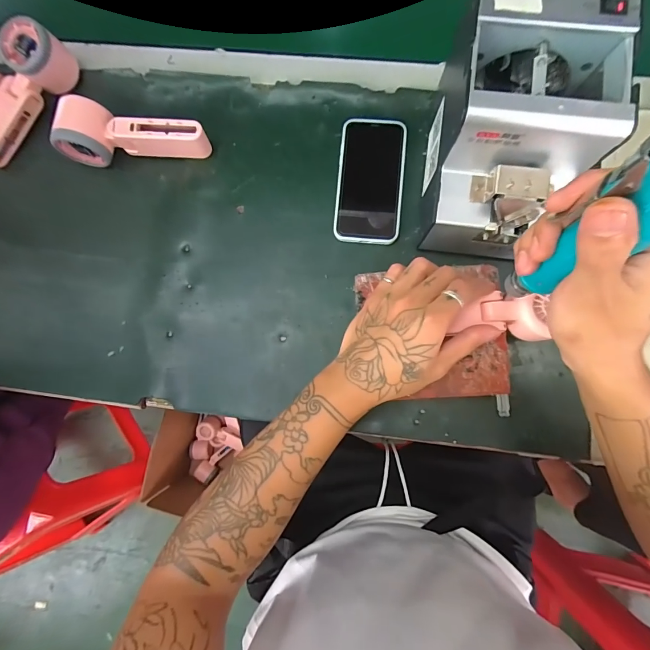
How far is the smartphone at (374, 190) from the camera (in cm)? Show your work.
Edge pixels: (375, 119), (365, 243)
True size parallel to the image plane ~ 14.3 cm
Size in pixels = sqrt((375 - 365)**2 + (243 - 119)**2) = 124 px
Focal length ~ 350 px
Distance = focal length * true size / size in pixels = 350 * 14.3 / 124 = 40.4 cm
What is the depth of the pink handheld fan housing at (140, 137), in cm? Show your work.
Edge pixels: (52, 122), (209, 156)
True size parallel to the image plane ~ 18.5 cm
Size in pixels = sqrt((209 - 52)**2 + (156 - 122)**2) = 161 px
Distance = focal length * true size / size in pixels = 350 * 18.5 / 161 = 40.2 cm
